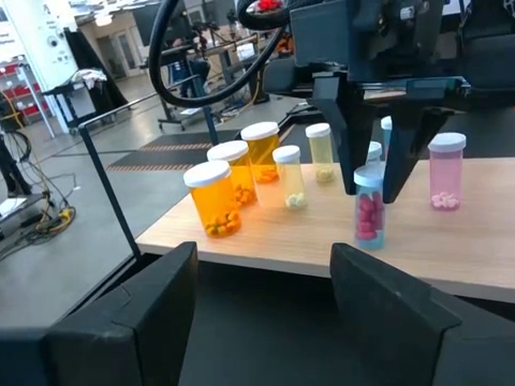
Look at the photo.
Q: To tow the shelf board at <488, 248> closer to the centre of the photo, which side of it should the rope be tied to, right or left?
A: left
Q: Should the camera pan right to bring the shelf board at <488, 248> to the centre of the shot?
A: yes
